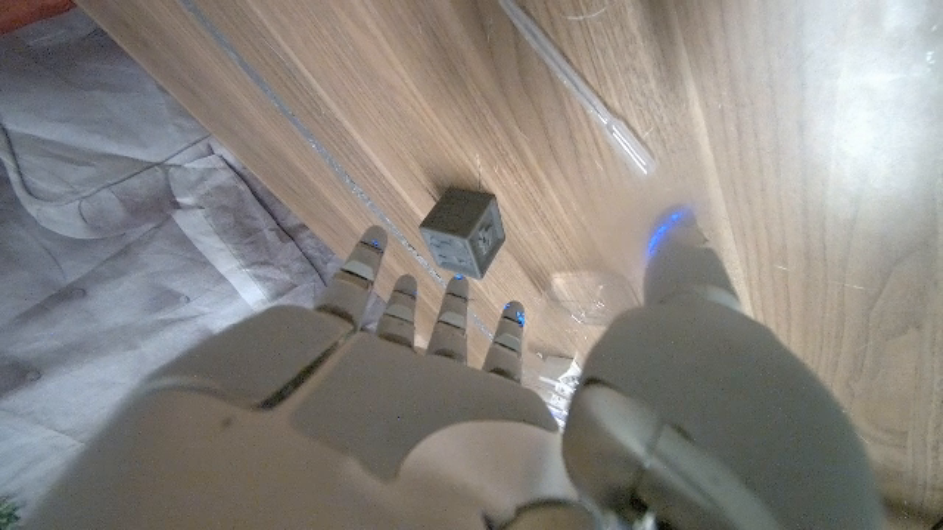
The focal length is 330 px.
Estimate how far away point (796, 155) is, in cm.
16.8
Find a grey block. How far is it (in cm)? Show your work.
Location: (463, 228)
Edge pixels: (442, 267), (485, 193)
Apparent size = sqrt((485 - 442)^2 + (267 - 193)^2) = 86 px
Physical size ≈ 7.9 cm
Depth = focal length * physical size / apparent size = 330 * 7.9 / 86 = 30.3 cm
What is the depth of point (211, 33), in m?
0.337
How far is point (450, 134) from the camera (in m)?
0.274
